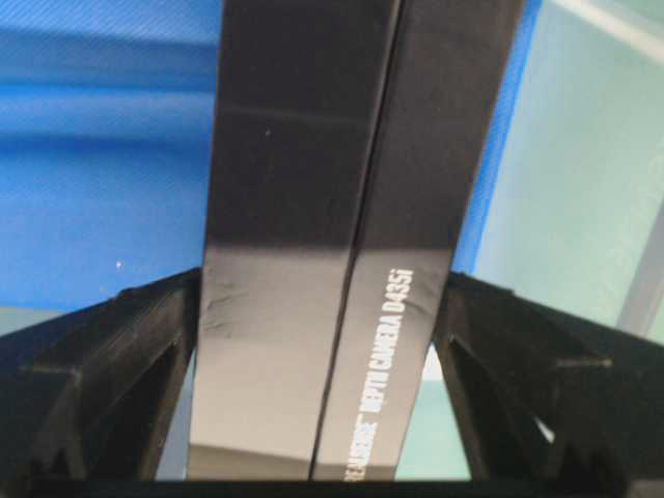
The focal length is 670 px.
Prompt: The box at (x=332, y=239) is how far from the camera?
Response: Around 13.6 centimetres.

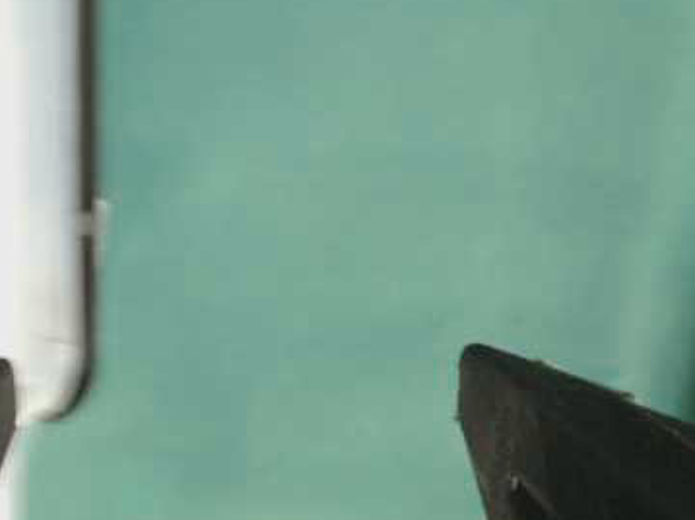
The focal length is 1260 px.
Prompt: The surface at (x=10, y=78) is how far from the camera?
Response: Around 20.1 centimetres.

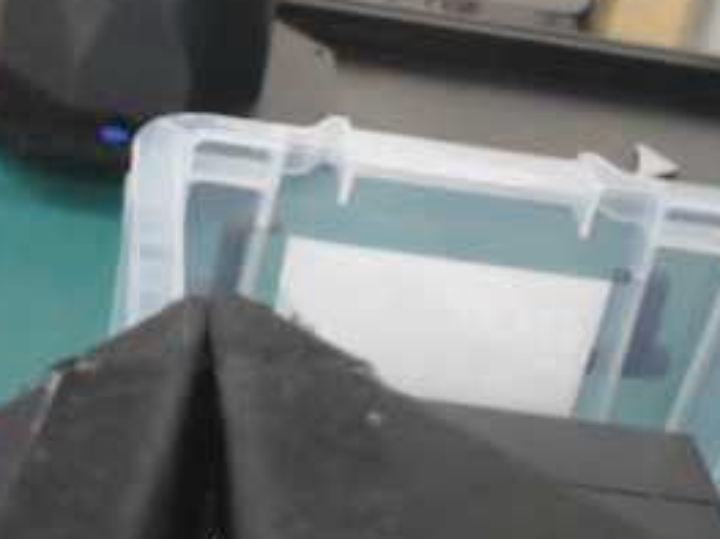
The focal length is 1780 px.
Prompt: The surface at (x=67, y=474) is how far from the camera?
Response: Around 9.6 centimetres.

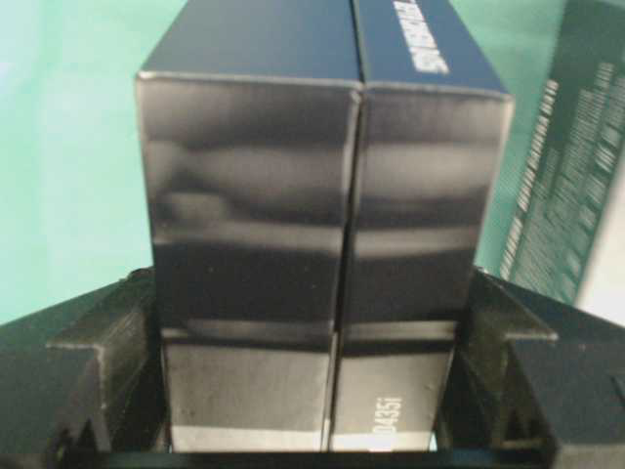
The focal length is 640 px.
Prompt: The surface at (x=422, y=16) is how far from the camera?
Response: Around 11.9 centimetres.

